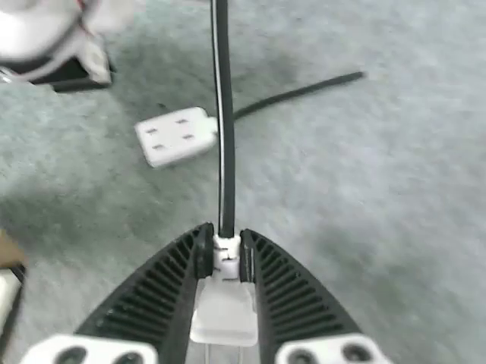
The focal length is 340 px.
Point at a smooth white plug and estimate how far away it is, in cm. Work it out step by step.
Position in the image: (175, 136)
Endpoints: (171, 112), (187, 158)
Apparent size = √((187 - 171)² + (158 - 112)²) = 49 px
Real size ≈ 3.5 cm
Distance from the camera = focal length × real size / apparent size = 340 × 3.5 / 49 = 24.3 cm
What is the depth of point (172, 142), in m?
0.24
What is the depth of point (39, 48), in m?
0.17
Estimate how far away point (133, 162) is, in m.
0.26
